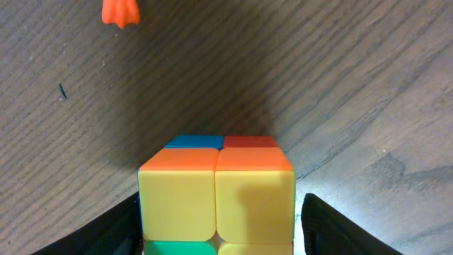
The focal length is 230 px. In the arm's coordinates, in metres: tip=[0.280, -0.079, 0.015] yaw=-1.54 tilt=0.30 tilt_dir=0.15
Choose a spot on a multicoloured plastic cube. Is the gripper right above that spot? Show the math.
Multicoloured plastic cube: at (180, 190)
Where the gripper would land: (223, 210)
Error right in the picture ≈ -0.013 m
Error up in the picture ≈ 0.017 m
Picture right, in the arm's axes = (cos(yaw), sin(yaw)) = (cos(-1.54), sin(-1.54)) = (0.031, -1.000)
Picture up, in the arm's axes = (-sin(yaw), cos(yaw)) = (1.000, 0.031)
Move = error right · picture right + error up · picture up = -0.013 · (0.031, -1.000) + 0.017 · (1.000, 0.031) = (0.017, 0.014) m
Goal = tip + move = (0.280, -0.079) + (0.017, 0.014) = (0.297, -0.065) m
Length of the move = √(0.017² + 0.014²) = 0.022 m
Lined up (within 0.02 m)? 0.022 ≥ 0.02, so no
